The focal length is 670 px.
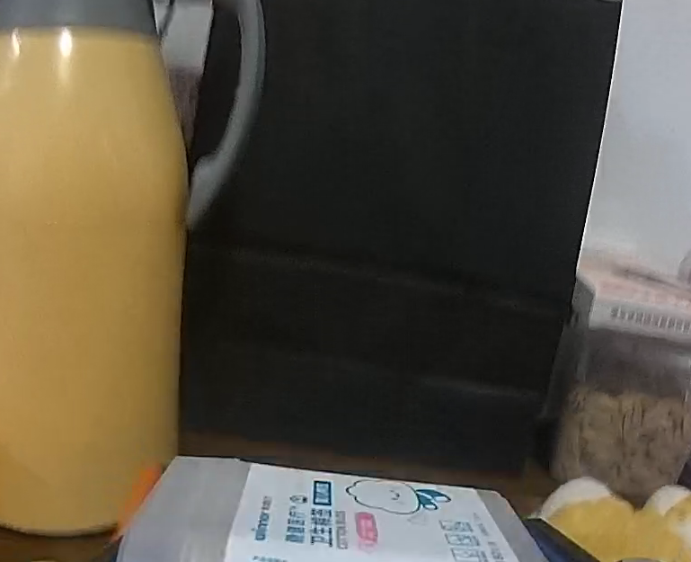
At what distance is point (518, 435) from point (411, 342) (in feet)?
0.317

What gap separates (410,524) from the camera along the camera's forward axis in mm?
109

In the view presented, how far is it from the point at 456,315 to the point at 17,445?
0.268 meters

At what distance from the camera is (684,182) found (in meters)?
0.497

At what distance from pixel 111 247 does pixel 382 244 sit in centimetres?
18.1

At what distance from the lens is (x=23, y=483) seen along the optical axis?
295 mm

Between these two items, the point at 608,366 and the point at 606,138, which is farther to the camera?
the point at 606,138

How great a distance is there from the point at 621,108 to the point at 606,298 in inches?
8.01

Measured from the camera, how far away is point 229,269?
428mm

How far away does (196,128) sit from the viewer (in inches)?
16.26

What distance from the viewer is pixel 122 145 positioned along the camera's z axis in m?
0.289

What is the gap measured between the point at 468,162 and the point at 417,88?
0.055 meters

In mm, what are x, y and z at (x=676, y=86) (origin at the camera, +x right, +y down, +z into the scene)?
(263, -163, 479)

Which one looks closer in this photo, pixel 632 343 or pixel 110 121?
pixel 110 121

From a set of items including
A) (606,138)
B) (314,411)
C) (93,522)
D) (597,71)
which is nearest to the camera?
(93,522)

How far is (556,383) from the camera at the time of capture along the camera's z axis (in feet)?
1.454

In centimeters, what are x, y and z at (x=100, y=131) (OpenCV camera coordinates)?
(-10.8, -6.9, 28.1)

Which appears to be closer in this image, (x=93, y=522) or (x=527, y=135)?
(x=93, y=522)

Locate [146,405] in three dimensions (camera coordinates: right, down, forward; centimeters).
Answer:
(-10.2, 6.2, 32.9)

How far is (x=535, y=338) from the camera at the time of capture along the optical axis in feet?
1.360

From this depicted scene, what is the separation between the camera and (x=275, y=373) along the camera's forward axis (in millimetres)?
438

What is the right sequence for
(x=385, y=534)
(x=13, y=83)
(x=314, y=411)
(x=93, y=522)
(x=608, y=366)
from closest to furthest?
1. (x=385, y=534)
2. (x=13, y=83)
3. (x=93, y=522)
4. (x=608, y=366)
5. (x=314, y=411)

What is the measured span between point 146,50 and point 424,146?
178mm
